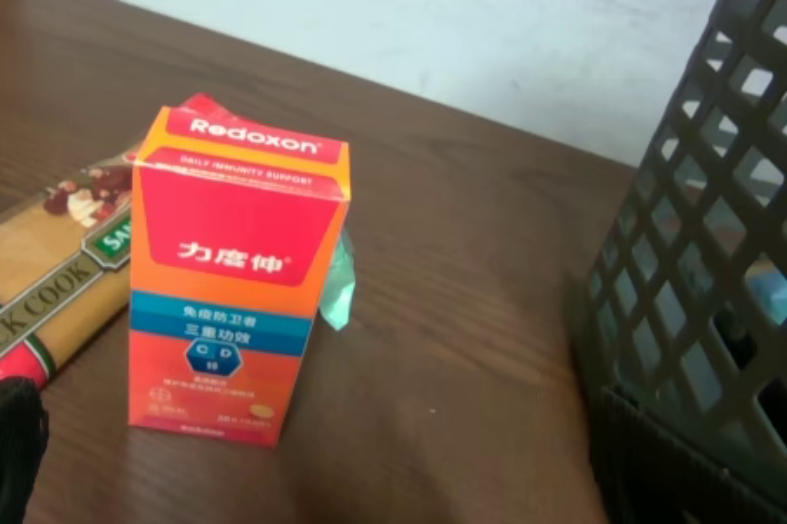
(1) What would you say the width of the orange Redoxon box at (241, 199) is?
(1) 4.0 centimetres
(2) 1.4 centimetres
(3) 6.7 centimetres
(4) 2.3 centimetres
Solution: 3
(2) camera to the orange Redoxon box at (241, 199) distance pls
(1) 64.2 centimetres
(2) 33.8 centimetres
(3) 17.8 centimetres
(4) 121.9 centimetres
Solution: 3
